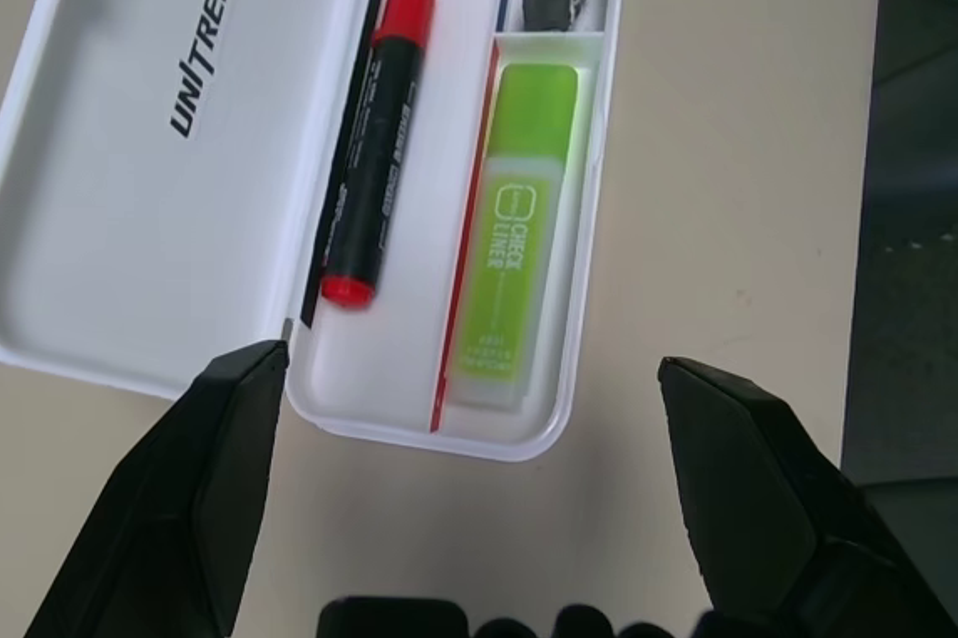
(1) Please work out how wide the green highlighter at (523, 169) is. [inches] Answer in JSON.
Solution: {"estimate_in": 1.0}
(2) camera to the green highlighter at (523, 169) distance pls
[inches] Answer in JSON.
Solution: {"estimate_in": 8.1}
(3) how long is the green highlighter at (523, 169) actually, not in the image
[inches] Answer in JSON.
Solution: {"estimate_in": 4.5}
